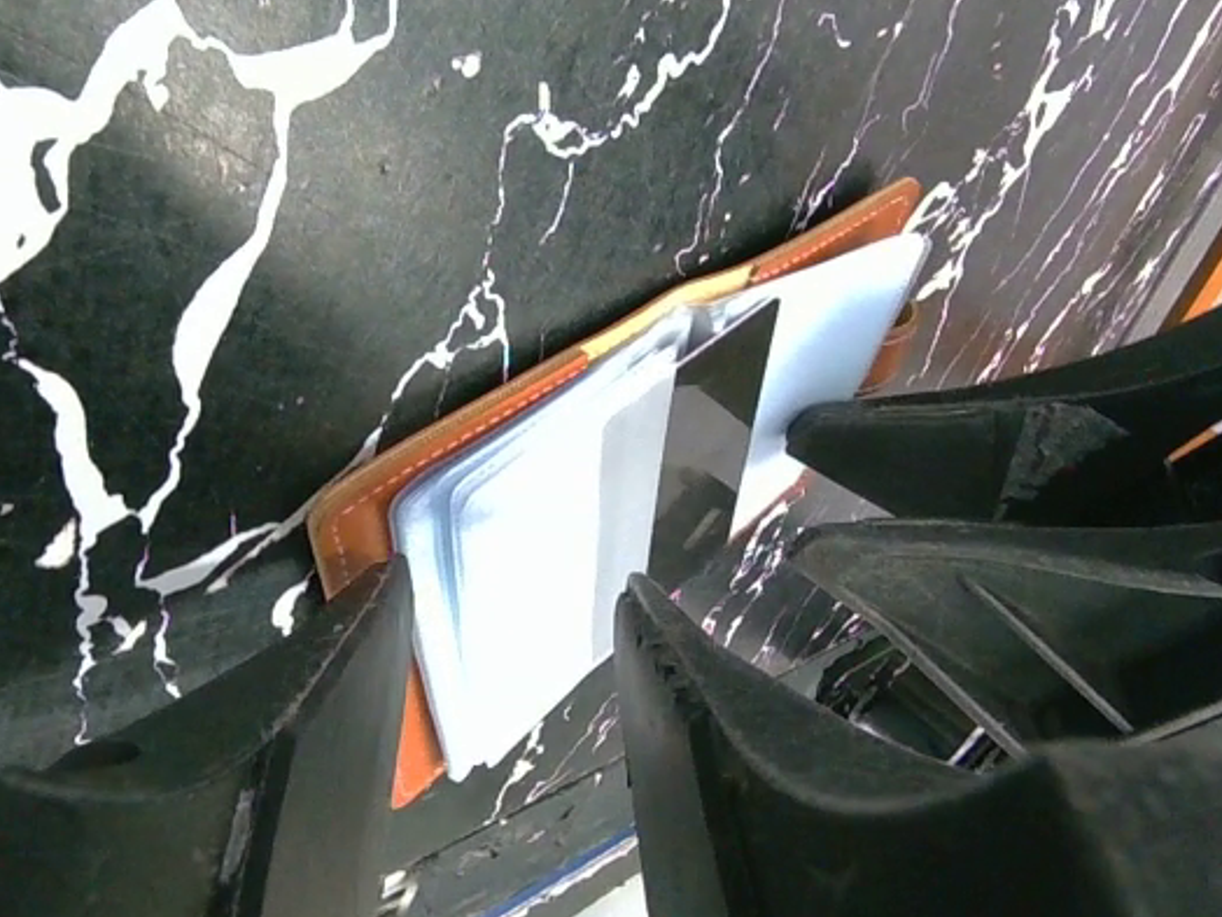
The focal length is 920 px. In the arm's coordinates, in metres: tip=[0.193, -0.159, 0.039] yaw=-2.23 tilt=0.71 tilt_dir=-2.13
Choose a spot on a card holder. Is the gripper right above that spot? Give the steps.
Card holder: pixel (353, 514)
Spot straight below the gripper: (465, 537)
Error right in the image ≈ -0.015 m
Error up in the image ≈ 0.009 m
Image right, in the arm's axes = (cos(yaw), sin(yaw)) = (cos(-2.23), sin(-2.23)) = (-0.612, -0.790)
Image up, in the arm's axes = (-sin(yaw), cos(yaw)) = (0.790, -0.612)
Move = error right × image right + error up × image up = -0.015 × (-0.612, -0.790) + 0.009 × (0.790, -0.612) = (0.016, 0.006) m
Target = tip + move = (0.193, -0.159) + (0.016, 0.006) = (0.209, -0.153) m
Distance to move = √(0.016² + 0.006²) = 0.017 m
Lined up (within 0.02 m)? 0.017 < 0.02, so yes
